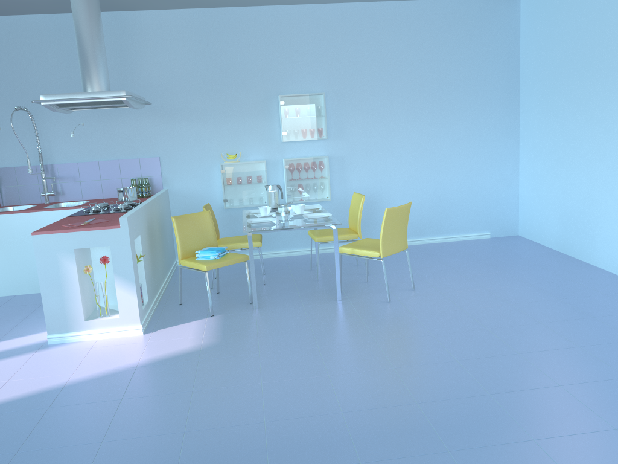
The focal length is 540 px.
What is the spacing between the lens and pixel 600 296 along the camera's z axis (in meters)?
3.76

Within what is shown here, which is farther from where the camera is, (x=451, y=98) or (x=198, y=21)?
(x=451, y=98)

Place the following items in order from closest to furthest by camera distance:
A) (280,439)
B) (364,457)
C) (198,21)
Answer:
(364,457)
(280,439)
(198,21)

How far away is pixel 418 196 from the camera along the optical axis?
5.72m

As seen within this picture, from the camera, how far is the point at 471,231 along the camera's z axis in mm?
5866

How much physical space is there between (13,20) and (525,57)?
4.99 metres

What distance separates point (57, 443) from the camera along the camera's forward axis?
7.67ft

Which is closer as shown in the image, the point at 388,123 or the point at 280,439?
the point at 280,439

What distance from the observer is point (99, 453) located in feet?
7.34

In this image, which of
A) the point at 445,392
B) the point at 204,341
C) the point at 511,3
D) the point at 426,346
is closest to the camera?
the point at 445,392

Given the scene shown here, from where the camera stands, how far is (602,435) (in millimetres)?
2135

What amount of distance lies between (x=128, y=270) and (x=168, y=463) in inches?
65.6

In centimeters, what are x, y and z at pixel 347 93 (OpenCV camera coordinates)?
(39, -140, 545)

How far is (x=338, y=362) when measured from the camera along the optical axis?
2968mm

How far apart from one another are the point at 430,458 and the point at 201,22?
4.50 meters

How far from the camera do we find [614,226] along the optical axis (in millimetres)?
4237

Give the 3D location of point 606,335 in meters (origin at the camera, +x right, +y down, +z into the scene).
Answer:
(1.72, 0.60, 3.10)

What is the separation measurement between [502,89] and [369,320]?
132 inches

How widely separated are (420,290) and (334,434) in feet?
6.83

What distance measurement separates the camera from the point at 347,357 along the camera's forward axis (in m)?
3.03

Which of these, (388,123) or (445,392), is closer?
(445,392)

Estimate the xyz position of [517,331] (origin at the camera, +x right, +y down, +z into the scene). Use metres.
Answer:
(1.26, 0.60, 3.24)

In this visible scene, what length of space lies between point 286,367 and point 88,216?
6.75ft
